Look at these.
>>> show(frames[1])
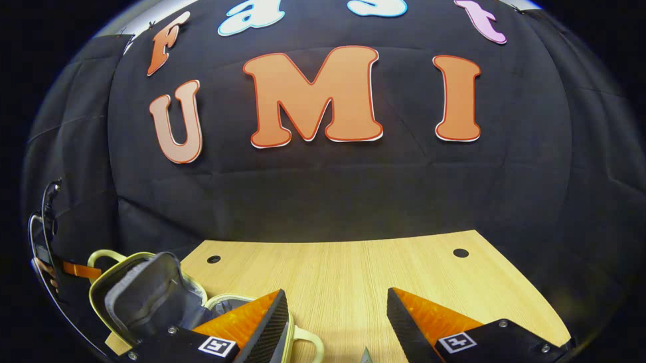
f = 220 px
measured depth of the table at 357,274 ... 54 centimeters
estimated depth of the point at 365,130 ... 57 centimeters
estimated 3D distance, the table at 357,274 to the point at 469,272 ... 34 centimeters
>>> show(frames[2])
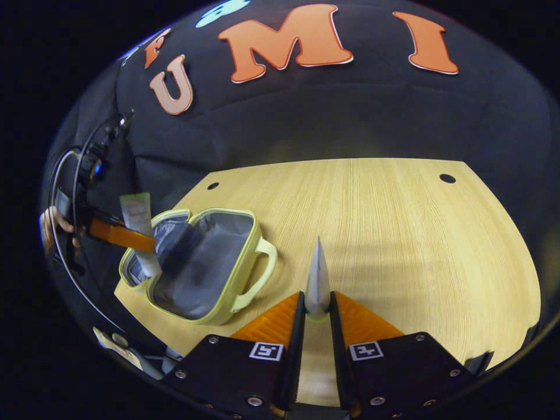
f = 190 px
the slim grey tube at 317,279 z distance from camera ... 12 centimeters
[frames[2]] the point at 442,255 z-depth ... 26 centimeters
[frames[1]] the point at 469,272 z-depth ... 46 centimeters
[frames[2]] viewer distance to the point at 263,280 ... 28 centimeters
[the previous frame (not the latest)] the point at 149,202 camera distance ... 72 centimeters
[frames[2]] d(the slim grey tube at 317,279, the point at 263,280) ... 18 centimeters
